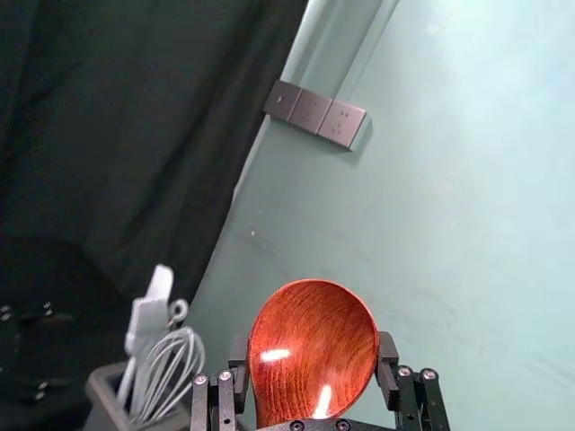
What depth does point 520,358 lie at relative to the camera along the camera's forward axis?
0.630m

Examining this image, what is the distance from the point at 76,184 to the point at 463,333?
853 mm

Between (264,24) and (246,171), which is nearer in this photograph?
(264,24)

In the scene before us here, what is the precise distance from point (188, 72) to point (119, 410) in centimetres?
69.3

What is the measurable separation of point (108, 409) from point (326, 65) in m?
0.814

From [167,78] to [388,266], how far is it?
62.7 centimetres

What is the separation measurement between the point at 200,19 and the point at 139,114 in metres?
0.242

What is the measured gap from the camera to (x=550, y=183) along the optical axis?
0.625 metres

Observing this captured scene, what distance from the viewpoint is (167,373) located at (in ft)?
0.983

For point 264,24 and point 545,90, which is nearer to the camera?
point 545,90

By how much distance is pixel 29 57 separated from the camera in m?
0.610

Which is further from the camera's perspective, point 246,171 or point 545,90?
point 246,171

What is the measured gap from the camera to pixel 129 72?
2.350 ft

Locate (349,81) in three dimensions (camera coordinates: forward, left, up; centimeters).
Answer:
(82.9, -14.6, 31.8)

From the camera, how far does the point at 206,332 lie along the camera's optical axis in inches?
39.15

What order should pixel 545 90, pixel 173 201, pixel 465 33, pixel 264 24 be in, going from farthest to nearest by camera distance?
pixel 173 201 > pixel 264 24 > pixel 465 33 > pixel 545 90

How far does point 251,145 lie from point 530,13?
2.109ft

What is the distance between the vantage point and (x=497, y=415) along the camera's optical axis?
2.107 ft

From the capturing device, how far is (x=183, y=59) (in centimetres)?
76.5

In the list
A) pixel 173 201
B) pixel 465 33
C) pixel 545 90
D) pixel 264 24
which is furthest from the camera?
pixel 173 201

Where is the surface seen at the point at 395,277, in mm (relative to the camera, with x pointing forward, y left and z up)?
(750, -231, -131)

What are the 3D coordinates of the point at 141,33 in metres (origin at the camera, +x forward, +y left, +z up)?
(0.696, 0.289, 0.363)

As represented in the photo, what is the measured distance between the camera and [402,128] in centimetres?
76.0
